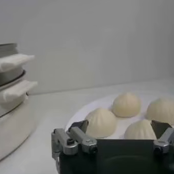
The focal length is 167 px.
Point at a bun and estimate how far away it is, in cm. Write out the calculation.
Pixel: (126, 104)
Edge pixels: (112, 103), (140, 106)
Apparent span = sqrt((140 - 112)**2 + (106 - 103)**2) = 28 px
True span ~ 7.5 cm
Depth = focal length * true span / apparent span = 167 * 7.5 / 28 = 44.7 cm
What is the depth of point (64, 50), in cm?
65.2
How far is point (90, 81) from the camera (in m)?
0.708
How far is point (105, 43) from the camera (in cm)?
66.6
